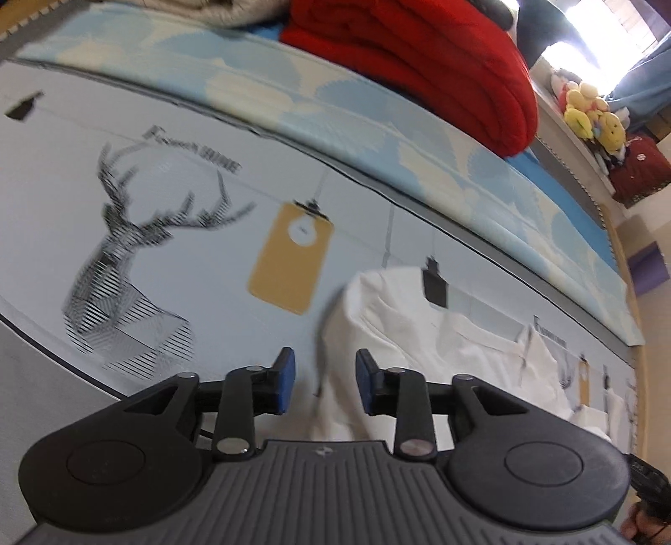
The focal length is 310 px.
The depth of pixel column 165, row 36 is 36 centimetres.
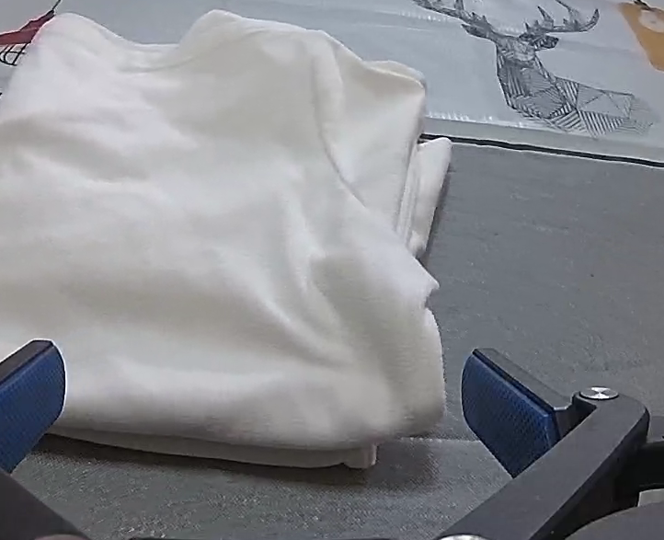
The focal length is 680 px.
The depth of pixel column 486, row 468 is 27 centimetres.
